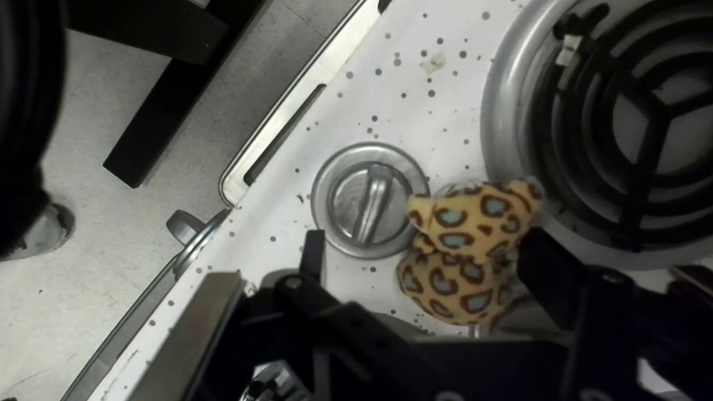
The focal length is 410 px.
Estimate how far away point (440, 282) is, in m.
0.16
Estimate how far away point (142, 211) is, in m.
0.79
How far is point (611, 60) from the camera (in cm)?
15.8
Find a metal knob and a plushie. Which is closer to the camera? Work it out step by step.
Metal knob: at (370, 200), depth ≈ 18.3 cm
Plushie: at (462, 256), depth ≈ 15.3 cm
Compare the depths: 15.3 < 18.3
Closer: plushie
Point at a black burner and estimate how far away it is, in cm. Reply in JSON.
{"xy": [629, 122], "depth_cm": 16.7}
